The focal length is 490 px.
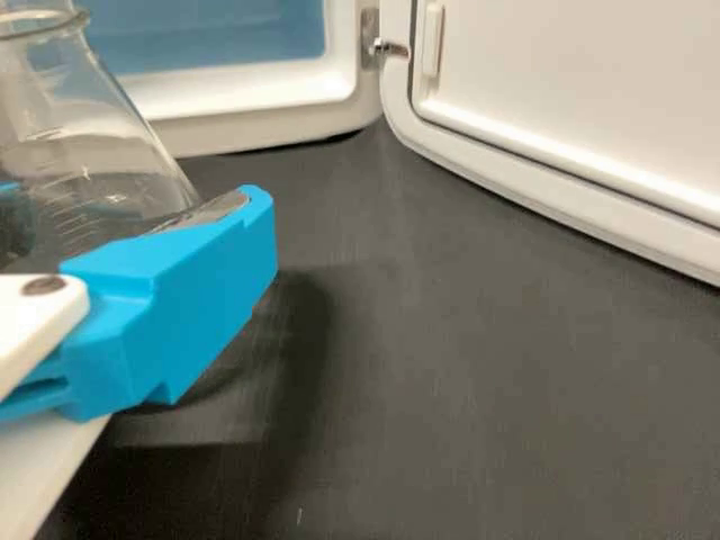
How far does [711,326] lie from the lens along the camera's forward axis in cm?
19.2

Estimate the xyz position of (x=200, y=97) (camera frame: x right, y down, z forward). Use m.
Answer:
(-0.103, -0.116, 0.328)

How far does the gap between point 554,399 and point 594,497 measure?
0.034 m

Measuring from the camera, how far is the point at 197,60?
1.227ft

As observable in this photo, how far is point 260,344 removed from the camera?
0.192 m

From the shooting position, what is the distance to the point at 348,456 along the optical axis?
0.155 m

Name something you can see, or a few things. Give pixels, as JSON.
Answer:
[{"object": "flask", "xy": [79, 135]}]

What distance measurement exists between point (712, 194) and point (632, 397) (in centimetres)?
9.0

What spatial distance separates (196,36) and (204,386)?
306mm

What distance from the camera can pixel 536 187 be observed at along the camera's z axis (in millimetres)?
248

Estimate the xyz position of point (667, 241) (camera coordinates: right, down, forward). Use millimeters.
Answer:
(132, -13, 210)

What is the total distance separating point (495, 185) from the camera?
0.268m

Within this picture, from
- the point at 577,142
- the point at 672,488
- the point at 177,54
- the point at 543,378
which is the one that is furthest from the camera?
the point at 177,54

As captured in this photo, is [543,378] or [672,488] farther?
[543,378]

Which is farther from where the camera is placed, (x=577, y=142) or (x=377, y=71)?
(x=377, y=71)

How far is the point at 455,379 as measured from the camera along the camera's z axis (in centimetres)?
17.7

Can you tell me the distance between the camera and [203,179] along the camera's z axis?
0.295 m

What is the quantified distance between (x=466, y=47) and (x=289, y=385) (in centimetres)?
19.2
